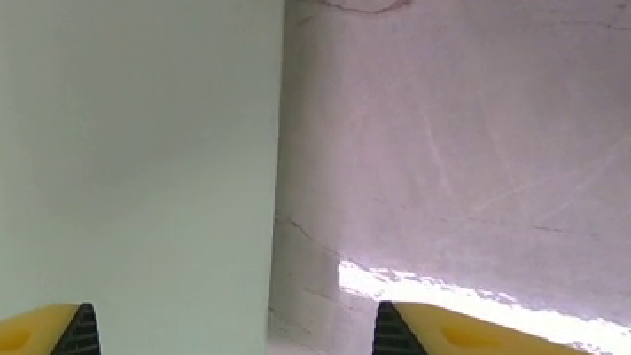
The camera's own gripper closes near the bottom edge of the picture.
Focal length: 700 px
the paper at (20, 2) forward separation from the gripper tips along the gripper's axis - 5.8 centimetres.
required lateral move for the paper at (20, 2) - Left.
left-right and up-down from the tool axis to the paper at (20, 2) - Left: 4.1 centimetres; up: 2.6 centimetres.
